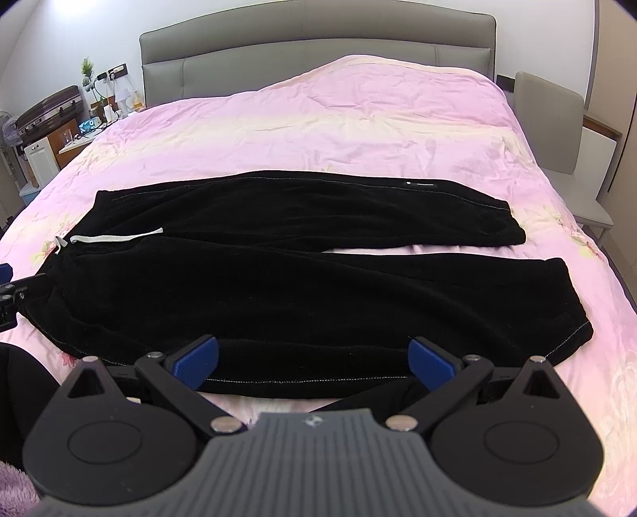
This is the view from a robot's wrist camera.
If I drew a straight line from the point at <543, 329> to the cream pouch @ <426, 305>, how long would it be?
No cream pouch visible.

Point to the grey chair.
<557, 131>

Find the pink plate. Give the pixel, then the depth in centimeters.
Not in this picture.

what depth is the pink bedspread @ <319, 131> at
Roughly 72.5 cm.

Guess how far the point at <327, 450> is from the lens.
Roughly 4.8 cm.

